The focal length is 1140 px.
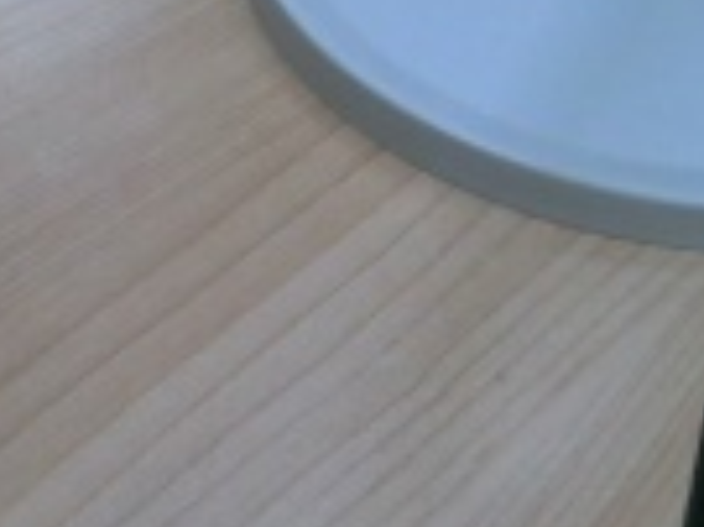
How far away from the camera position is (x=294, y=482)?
212 millimetres

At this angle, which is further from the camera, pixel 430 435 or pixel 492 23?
pixel 492 23

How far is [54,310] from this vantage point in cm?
22.9

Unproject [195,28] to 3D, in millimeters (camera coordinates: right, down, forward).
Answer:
(-39, -58, 288)

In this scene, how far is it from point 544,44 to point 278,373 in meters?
0.106

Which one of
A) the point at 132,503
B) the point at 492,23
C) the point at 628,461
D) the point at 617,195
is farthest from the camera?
the point at 492,23

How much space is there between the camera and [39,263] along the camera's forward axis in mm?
236

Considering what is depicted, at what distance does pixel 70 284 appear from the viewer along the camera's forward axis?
23.4 centimetres

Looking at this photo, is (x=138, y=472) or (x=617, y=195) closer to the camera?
(x=138, y=472)

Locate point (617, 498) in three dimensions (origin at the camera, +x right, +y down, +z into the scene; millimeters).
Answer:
(46, 43, 219)

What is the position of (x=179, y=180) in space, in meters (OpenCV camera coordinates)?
(-0.039, -0.019, 0.256)

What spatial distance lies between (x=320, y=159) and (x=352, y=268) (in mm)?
31

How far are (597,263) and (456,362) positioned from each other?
0.131ft

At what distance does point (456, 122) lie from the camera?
0.857ft

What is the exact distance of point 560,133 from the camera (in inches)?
10.43

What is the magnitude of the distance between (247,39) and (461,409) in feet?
0.370

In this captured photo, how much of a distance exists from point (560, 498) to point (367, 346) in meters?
0.046

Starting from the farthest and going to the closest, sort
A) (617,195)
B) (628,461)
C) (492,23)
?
(492,23)
(617,195)
(628,461)

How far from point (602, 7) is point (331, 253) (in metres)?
0.093

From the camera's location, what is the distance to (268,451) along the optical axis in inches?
8.49

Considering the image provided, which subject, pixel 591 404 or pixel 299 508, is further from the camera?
pixel 591 404

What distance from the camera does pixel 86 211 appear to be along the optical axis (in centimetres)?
24.7

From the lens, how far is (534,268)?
0.252 metres
